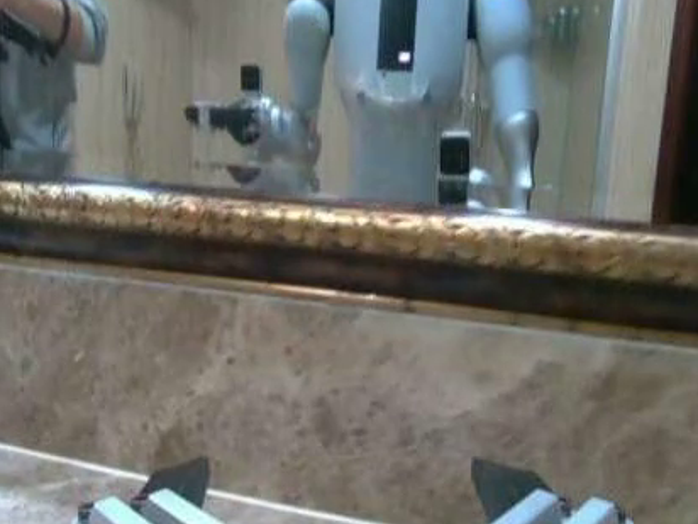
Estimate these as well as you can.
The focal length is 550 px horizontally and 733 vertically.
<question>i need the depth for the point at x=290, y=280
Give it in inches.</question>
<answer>15.8 in</answer>
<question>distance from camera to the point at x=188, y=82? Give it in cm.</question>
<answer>288.8 cm</answer>
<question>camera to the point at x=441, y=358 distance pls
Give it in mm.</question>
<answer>388 mm</answer>
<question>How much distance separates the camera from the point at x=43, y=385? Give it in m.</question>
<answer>0.446 m</answer>
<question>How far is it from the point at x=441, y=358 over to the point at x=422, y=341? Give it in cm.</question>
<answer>1.6 cm</answer>
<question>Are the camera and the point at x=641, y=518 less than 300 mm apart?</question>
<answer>no</answer>
